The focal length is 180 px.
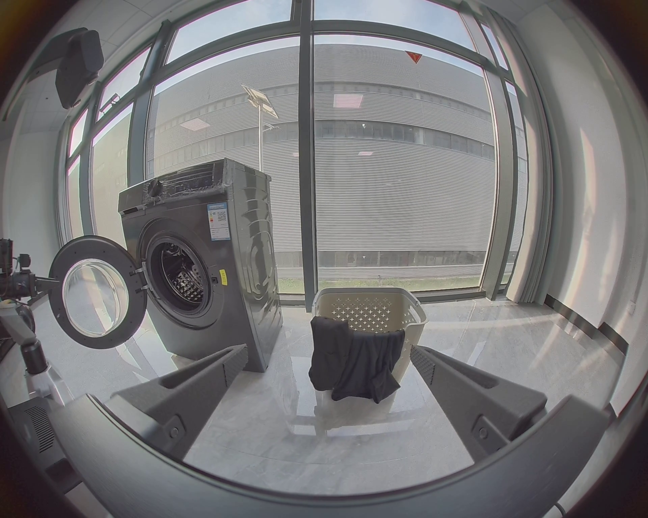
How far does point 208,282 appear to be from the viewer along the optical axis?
1.766 feet

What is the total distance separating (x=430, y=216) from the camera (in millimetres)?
1076

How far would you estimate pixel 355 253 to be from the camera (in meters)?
1.17

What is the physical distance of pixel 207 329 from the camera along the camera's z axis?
59.2 centimetres

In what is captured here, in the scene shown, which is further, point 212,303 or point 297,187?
point 297,187

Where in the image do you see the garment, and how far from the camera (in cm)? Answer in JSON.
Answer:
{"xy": [355, 361], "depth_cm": 48.3}

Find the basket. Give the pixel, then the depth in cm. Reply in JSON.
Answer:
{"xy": [372, 314], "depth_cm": 74.7}

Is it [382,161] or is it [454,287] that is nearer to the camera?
[382,161]

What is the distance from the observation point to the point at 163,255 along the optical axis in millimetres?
599

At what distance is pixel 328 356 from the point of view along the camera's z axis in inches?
18.25

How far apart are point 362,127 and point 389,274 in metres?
0.99

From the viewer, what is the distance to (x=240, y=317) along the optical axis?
0.56 metres

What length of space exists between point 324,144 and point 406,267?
39.02 inches

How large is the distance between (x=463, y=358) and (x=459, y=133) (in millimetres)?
1414

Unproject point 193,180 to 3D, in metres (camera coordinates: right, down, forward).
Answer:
(-0.386, -0.231, 0.421)

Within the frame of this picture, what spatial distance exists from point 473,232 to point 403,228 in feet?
2.05

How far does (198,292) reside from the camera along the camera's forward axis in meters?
0.68

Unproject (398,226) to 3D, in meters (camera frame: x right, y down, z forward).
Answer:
(0.499, -0.213, 1.108)

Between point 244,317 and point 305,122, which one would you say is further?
point 305,122
